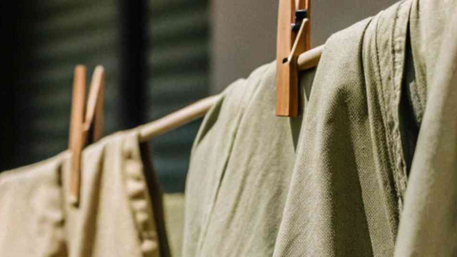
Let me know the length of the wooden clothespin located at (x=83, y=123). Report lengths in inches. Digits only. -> 2.9
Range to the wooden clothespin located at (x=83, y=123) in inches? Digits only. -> 23.1
